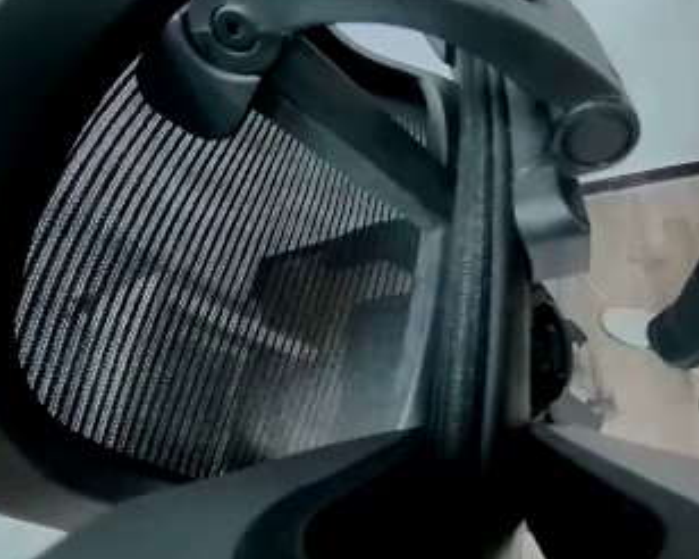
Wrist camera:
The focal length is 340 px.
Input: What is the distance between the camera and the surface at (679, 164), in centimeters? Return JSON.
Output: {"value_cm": 81.4}
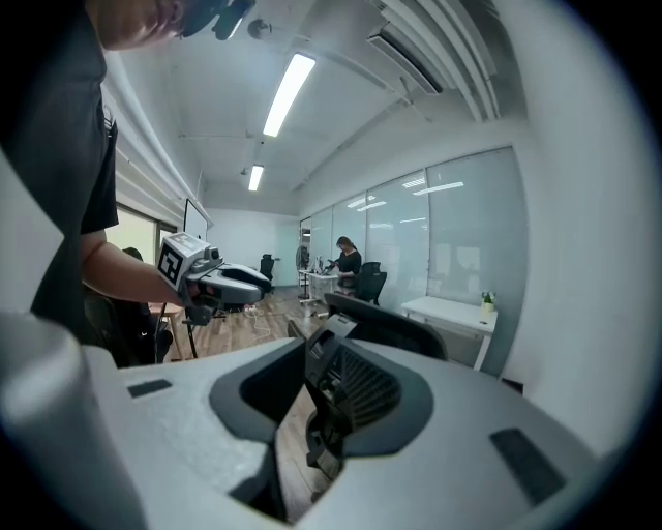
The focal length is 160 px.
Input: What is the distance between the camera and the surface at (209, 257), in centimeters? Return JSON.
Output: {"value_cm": 22.8}
